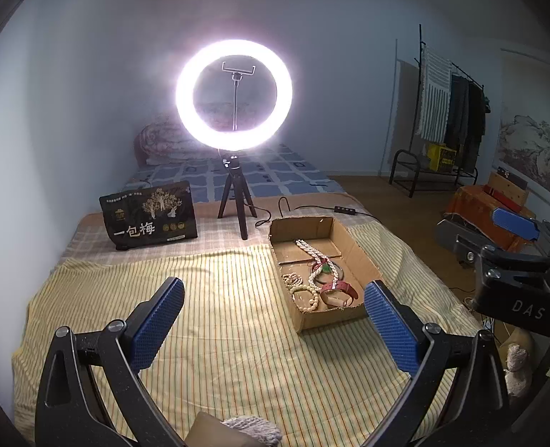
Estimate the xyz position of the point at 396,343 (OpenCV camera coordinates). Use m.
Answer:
(0.051, 0.051, 0.072)

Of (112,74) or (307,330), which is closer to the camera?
(307,330)

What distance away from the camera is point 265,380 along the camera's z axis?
0.825 feet

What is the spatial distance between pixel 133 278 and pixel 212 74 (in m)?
0.463

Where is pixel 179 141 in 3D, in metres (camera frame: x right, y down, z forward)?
(-0.537, -0.457, 1.092)

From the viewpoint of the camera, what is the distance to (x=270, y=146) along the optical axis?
5.167 feet

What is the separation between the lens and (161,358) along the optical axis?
25.7 cm

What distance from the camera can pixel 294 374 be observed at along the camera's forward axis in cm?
26.2

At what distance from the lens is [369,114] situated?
1.803 meters

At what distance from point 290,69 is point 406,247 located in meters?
1.624

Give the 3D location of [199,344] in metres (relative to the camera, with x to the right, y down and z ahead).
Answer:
(-0.117, 0.190, 0.293)

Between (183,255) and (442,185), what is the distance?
285.5 centimetres

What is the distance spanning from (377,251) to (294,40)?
1.747 metres

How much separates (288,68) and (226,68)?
143.0cm

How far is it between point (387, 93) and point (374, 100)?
20.5cm

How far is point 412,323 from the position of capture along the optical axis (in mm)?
70

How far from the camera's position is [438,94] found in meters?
1.379

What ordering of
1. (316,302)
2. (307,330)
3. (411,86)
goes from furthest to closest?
(411,86) > (316,302) > (307,330)

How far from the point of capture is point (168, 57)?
3.717 ft

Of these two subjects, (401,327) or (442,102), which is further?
(442,102)

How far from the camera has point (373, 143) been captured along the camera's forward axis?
1.980m

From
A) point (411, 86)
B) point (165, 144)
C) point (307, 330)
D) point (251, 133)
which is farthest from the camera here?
point (411, 86)

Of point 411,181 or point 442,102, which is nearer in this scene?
point 442,102
